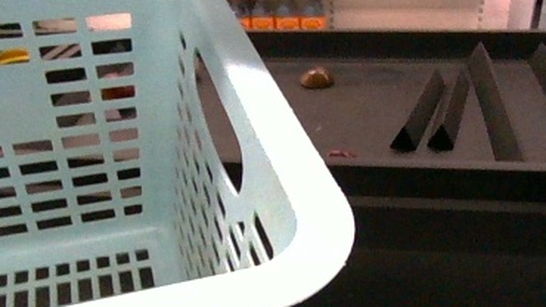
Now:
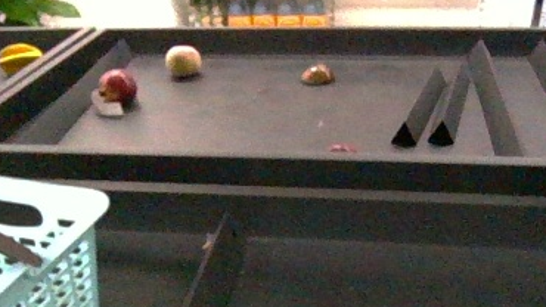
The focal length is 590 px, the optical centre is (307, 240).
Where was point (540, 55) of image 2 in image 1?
[541, 58]
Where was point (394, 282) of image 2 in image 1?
[394, 290]
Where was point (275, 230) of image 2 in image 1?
hidden
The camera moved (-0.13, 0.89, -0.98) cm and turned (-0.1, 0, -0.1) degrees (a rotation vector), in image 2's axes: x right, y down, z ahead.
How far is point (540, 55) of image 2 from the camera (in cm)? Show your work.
In image 1: (541, 58)
Lens distortion: small
Without the rotation = (541, 58) rotated by (0.1, 0, 0.1) degrees = (541, 57)
Parallax in y = 57 − 55 = 2 px, too small to triangulate
Depth by eye ≈ 142.5 cm
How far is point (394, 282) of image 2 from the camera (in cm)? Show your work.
In image 1: (394, 290)
Lens distortion: small
Without the rotation = (394, 290) rotated by (0.1, 0, 0.1) degrees = (394, 289)
Parallax in y = 289 − 282 = 7 px, too small to triangulate
Depth by eye ≈ 76.5 cm
